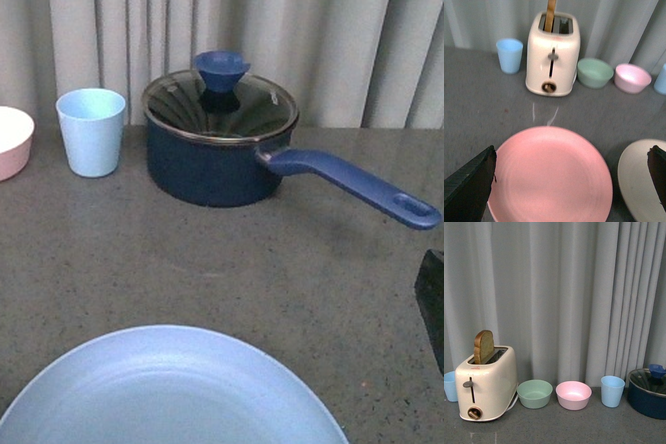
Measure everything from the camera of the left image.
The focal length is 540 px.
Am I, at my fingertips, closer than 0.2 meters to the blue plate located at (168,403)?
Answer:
no
